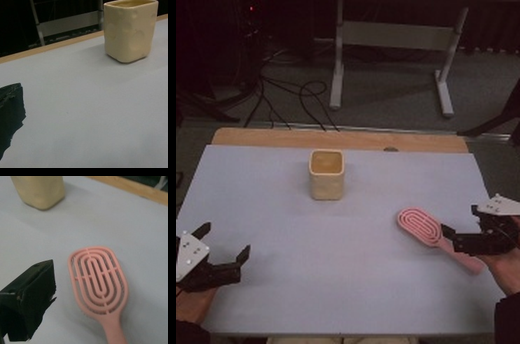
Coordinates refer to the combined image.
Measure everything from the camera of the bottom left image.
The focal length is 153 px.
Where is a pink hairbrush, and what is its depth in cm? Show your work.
Pixel: (97, 281)
Edge pixels: (77, 302), (128, 290)
Span in the image = sqrt((128 - 77)^2 + (302 - 290)^2) = 52 px
True span ≈ 6.8 cm
Depth = focal length * true span / span in the image = 153 * 6.8 / 52 = 20.0 cm
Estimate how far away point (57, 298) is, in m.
0.226
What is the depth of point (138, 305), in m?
0.225
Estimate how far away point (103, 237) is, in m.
0.302
